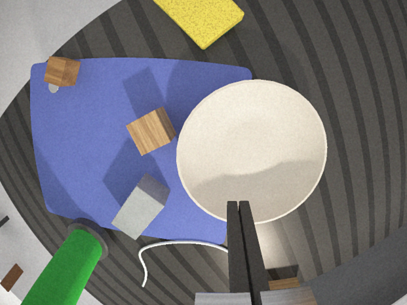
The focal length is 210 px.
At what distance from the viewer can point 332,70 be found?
0.231 metres

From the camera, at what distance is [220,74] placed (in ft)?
0.799

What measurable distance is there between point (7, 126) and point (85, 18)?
0.978m

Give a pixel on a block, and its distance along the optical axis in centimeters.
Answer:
(151, 131), 22.9 centimeters

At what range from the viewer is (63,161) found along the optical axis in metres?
0.293

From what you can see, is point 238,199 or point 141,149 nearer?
point 141,149

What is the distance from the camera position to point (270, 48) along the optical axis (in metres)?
0.230

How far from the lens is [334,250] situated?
1.081ft

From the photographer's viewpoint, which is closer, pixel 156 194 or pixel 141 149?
pixel 141 149

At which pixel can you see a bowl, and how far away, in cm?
(251,150), 26.7 cm

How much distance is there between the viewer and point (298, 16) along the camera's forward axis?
21.3 centimetres

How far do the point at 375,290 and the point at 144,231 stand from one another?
598mm

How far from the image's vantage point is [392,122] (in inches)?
9.60

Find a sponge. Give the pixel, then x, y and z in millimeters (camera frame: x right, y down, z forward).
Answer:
(202, 16), at (-5, -147, 198)

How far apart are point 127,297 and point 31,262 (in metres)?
2.348

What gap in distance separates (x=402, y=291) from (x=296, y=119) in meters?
0.561

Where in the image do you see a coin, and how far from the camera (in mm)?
(53, 87), 254 mm

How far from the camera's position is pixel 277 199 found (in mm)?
265

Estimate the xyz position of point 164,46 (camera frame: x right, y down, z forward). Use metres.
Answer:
(-0.050, -0.130, 0.237)

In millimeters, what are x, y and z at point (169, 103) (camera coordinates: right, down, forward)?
(-43, -61, 258)

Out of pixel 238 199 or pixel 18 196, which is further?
pixel 18 196
